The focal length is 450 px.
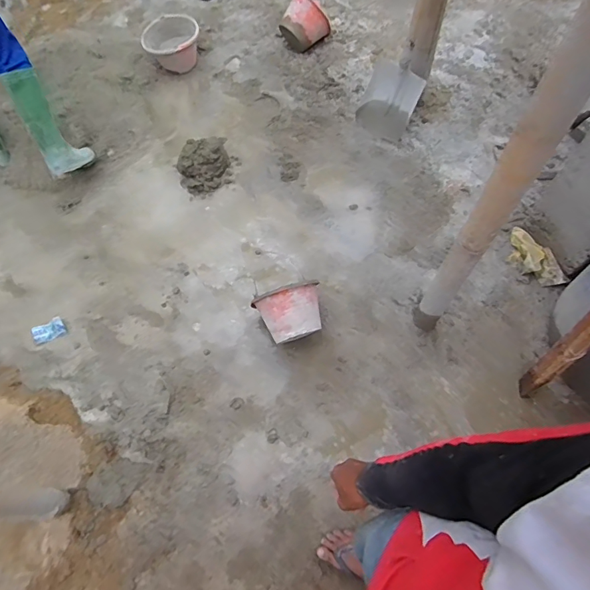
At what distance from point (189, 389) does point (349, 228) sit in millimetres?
799

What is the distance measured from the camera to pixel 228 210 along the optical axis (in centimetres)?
170.2

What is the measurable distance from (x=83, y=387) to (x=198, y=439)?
1.373 ft

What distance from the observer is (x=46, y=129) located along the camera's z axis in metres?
1.54

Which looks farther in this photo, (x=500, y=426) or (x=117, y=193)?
(x=117, y=193)

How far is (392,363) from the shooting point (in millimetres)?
1441

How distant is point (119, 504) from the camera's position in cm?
128.6

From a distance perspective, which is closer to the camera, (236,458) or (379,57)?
(236,458)

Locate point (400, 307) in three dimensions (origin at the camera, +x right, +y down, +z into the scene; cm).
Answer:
(35.5, 4.4, 150.8)

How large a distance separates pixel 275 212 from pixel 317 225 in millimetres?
166

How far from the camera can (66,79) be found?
1.89m

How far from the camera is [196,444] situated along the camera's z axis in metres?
1.35

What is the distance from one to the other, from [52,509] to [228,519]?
18.14 inches

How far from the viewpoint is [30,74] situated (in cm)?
143.1

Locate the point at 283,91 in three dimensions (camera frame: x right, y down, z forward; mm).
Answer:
(-49, -855, 1880)

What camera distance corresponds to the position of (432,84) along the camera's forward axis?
1872 millimetres

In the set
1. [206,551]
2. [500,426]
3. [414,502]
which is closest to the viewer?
[414,502]

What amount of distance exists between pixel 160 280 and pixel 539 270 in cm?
131.4

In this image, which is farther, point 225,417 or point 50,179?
point 50,179

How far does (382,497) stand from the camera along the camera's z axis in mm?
631

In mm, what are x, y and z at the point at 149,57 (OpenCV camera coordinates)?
(-619, -1008, 1901)

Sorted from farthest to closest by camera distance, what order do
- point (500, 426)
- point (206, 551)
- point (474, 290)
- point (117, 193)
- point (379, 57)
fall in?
point (379, 57) > point (117, 193) > point (474, 290) > point (500, 426) > point (206, 551)

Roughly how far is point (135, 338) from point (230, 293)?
1.155 feet
